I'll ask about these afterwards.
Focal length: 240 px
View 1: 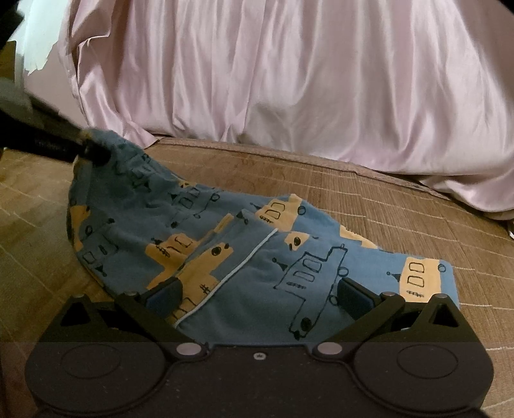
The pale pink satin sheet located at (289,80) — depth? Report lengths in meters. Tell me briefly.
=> 0.362 meters.
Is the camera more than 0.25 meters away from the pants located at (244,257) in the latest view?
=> no
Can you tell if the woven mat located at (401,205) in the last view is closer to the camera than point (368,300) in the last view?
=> no
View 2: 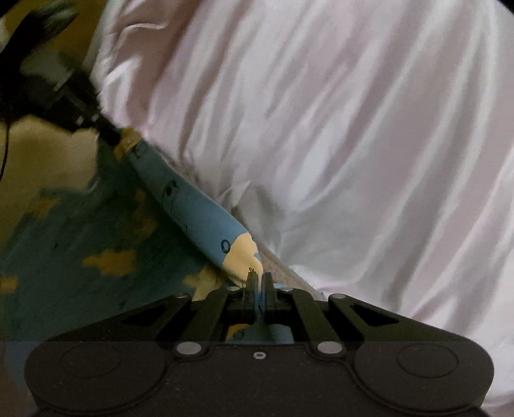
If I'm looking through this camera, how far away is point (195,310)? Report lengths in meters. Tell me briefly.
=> Looks like 0.082 meters.
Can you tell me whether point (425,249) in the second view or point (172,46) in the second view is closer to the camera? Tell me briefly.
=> Point (425,249) in the second view is closer to the camera.
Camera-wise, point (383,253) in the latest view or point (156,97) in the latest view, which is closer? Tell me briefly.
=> Closer: point (383,253) in the latest view
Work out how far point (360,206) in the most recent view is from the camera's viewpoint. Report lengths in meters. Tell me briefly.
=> 0.304 meters, roughly.
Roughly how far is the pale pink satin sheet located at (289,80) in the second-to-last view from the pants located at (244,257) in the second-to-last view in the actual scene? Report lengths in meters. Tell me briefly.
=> Just about 0.336 meters.
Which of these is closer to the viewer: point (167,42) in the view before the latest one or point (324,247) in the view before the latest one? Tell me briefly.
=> The nearer one is point (324,247) in the view before the latest one.
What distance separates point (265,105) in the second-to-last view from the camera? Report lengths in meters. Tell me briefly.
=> Depth: 0.398 meters.
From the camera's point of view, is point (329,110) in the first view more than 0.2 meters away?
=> yes
